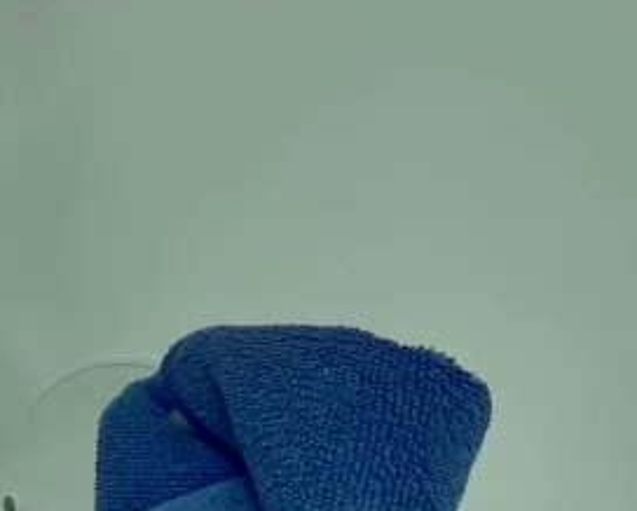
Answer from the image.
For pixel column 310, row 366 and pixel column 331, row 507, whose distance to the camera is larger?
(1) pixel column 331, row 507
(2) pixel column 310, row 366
(2)
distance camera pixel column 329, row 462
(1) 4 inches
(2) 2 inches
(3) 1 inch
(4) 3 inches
(4)
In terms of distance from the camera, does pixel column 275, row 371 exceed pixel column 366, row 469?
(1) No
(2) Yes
(2)
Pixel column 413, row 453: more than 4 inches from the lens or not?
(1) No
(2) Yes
(1)
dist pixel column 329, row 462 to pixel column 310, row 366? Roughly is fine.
1 inch.
